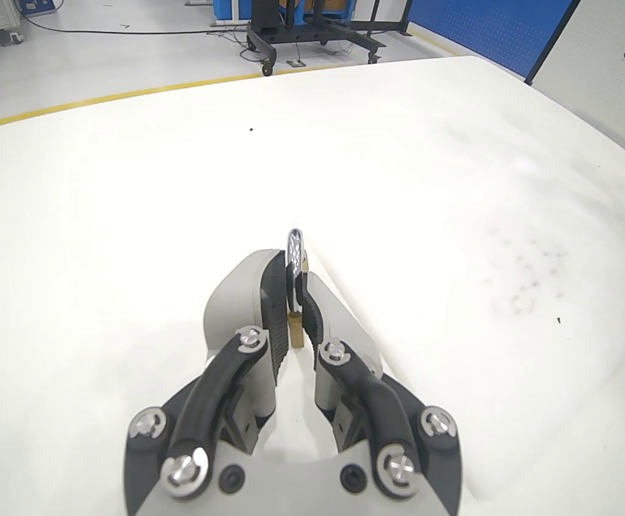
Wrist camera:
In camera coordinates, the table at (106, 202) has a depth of 19.4 centimeters.
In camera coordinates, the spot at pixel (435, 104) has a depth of 39.3 centimeters.
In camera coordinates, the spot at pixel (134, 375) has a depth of 13.4 centimeters.
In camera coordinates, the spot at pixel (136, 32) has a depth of 213.5 centimeters.
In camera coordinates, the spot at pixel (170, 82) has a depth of 175.4 centimeters.
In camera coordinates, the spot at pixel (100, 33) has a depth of 205.9 centimeters.
